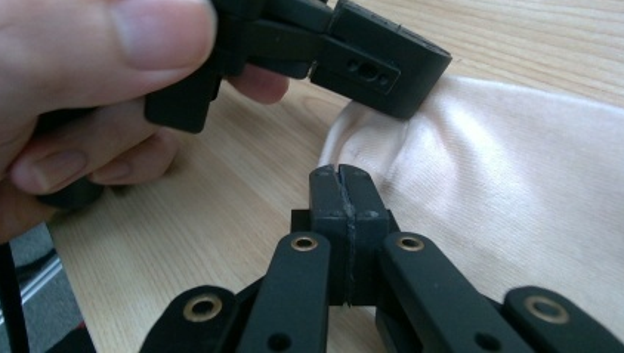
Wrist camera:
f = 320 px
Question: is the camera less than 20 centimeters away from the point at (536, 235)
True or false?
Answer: true

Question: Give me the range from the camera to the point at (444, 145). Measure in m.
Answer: about 0.116 meters

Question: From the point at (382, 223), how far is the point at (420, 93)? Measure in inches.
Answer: about 2.1 inches

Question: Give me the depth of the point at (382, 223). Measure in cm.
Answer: about 8.8 centimeters

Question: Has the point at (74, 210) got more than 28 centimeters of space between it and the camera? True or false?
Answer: false

